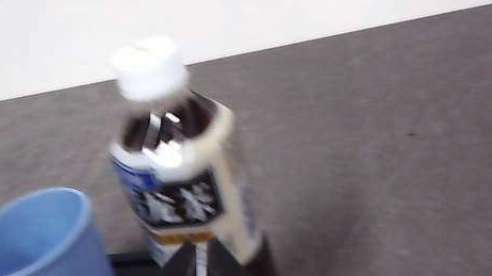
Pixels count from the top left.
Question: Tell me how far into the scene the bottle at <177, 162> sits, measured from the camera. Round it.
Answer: About 8 in.

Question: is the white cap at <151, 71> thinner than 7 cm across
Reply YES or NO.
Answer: YES.

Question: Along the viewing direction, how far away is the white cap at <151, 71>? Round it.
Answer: About 8 in.

